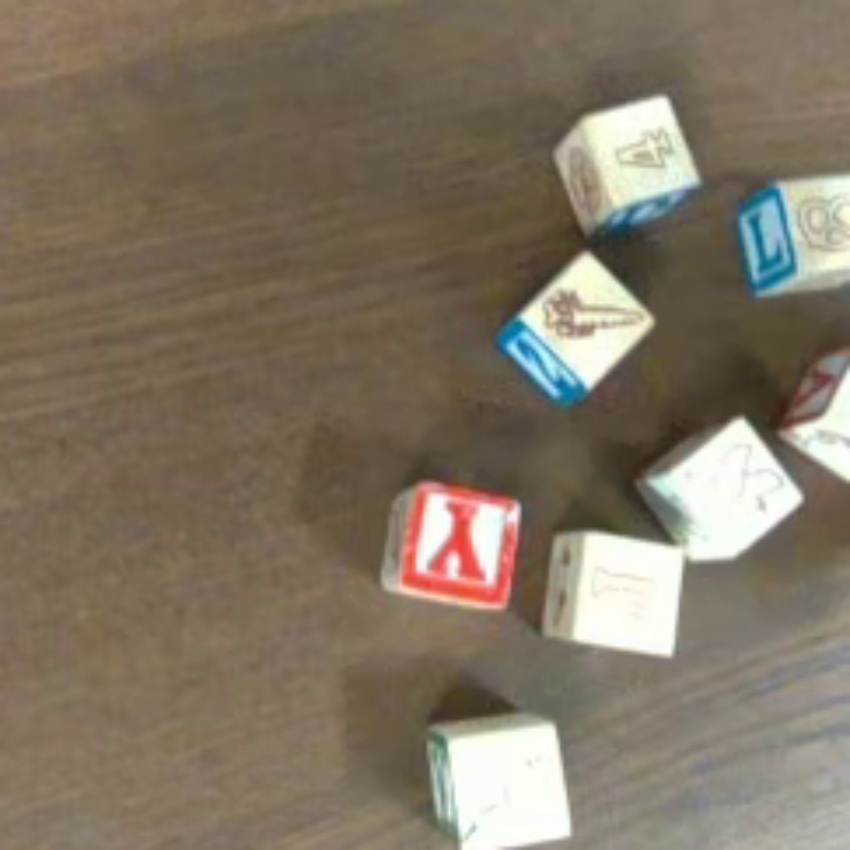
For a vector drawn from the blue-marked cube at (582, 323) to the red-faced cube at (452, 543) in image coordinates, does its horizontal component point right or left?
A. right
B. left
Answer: B. left
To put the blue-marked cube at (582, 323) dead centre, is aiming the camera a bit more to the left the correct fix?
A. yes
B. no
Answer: B. no
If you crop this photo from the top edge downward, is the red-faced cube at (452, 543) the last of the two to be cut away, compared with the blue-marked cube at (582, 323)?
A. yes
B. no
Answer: A. yes
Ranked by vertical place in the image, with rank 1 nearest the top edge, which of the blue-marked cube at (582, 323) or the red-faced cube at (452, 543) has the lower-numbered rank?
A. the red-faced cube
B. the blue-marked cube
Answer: B. the blue-marked cube
